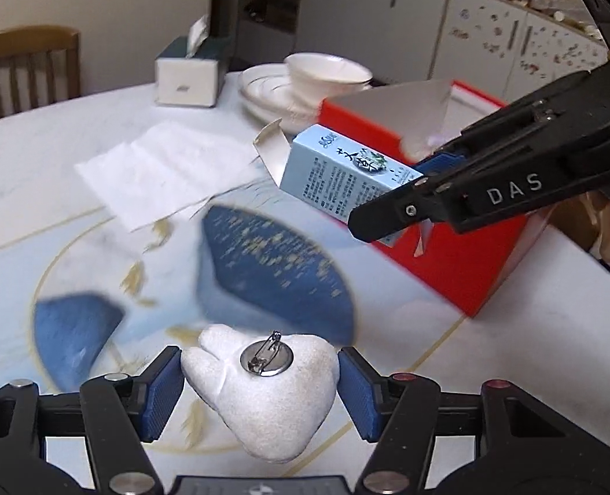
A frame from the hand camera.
What's the camera's distance to pixel <599, 308>?
1. 40 cm
2. 187 cm
3. 86 cm
1
What is the distance between pixel <473, 215> and pixel <599, 308>, measured point to point?
1. 95 cm
2. 153 cm
3. 37 cm
4. 59 cm
3
How far is it from pixel <409, 129> over to pixel <344, 443>?
1. 40 cm
2. 20 cm
3. 14 cm
4. 29 cm
1
Measure pixel <26, 115> to pixel <153, 313>, straight line.
1. 44 cm
2. 30 cm
1
For this image, determine the depth of pixel <344, 443>.
1. 25 cm
2. 96 cm
3. 49 cm
1
How far back from the lens is pixel <473, 215>?
1. 15 cm
2. 28 cm
1
How far is pixel <26, 115> from where the picture was taken?
1. 52 cm
2. 27 cm
1
How much distance separates the camera from pixel <237, 101>?
1. 39 cm
2. 63 cm
2
